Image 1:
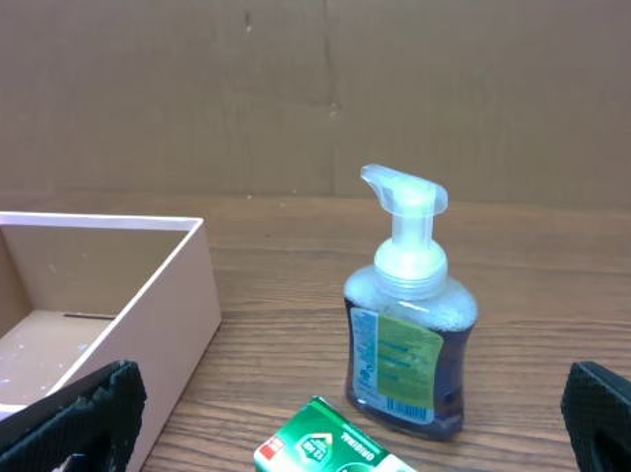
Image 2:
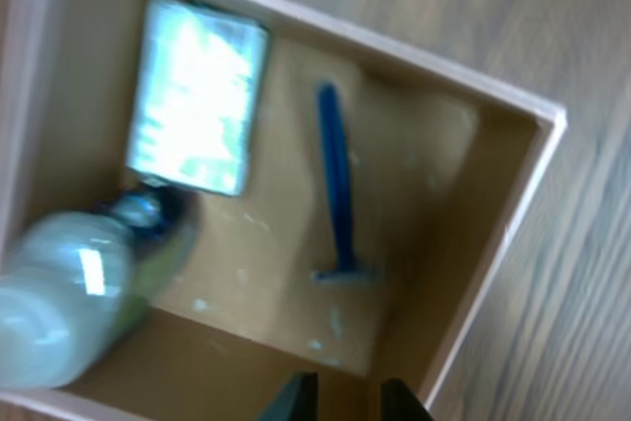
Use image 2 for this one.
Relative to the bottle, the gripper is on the right.
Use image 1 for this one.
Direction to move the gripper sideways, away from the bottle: left.
